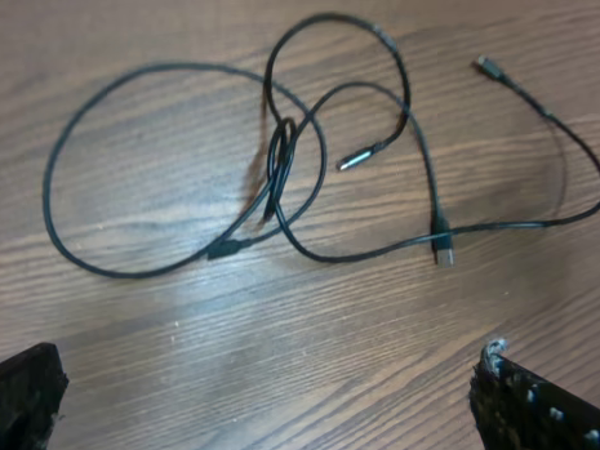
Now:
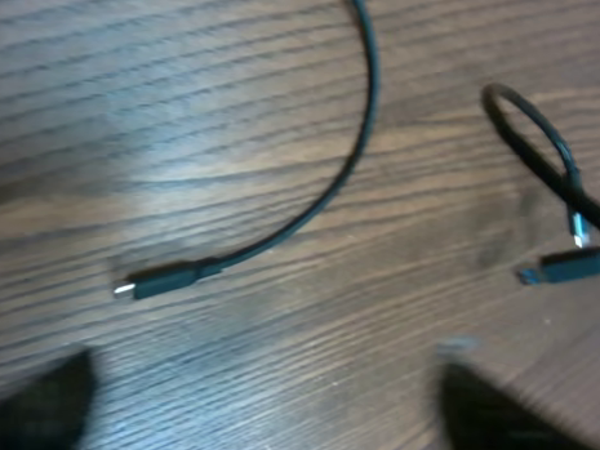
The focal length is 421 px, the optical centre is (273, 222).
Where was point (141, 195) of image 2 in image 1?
[228, 203]
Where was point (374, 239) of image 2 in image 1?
[358, 229]
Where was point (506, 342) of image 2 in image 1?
[471, 305]
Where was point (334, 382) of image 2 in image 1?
[343, 316]
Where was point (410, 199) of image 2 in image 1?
[379, 207]
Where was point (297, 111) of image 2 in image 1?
[304, 162]
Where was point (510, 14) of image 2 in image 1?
[427, 103]
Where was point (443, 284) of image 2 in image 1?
[411, 259]
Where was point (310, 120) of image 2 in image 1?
[312, 166]
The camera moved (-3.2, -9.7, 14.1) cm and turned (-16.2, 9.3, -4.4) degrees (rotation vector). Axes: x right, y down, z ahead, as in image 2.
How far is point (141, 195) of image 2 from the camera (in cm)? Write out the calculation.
Match in image 1: (228, 203)
Lens distortion: small
Without the rotation = (228, 203) rotated by (16.2, -9.3, 4.4) degrees = (159, 69)
Disparity in y = 69 - 195 = -126 px
Pixels from centre = 69 - 222 = -153 px
Depth = (focal length * move down - pixels from centre * move ahead) / disparity = (421 * (-9.7) - (-153) * 14.1) / (-126) = (-4083.7 - (-2157.3)) / (-126) = -1926.4 / (-126) = 15.3 cm
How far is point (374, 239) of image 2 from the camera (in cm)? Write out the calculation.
Match in image 1: (358, 229)
Lens distortion: small
Without the rotation = (358, 229) rotated by (16.2, -9.3, 4.4) degrees = (294, 112)
Disparity in y = 112 - 239 = -127 px
Pixels from centre = 112 - 222 = -110 px
Depth = (focal length * move down - pixels from centre * move ahead) / disparity = (421 * (-9.7) - (-110) * 14.1) / (-127) = (-4083.7 - (-1551)) / (-127) = -2532.7 / (-127) = 19.9 cm
